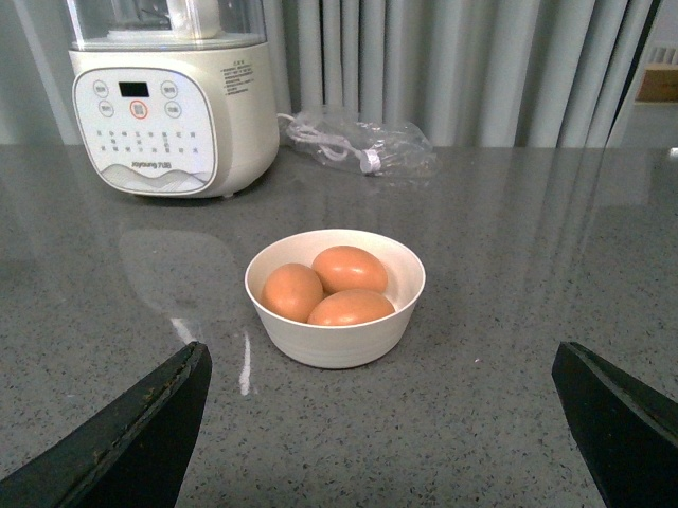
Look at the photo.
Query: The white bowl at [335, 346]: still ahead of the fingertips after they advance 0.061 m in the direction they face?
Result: yes
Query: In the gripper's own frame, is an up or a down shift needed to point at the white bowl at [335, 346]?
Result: down
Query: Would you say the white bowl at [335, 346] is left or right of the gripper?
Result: left
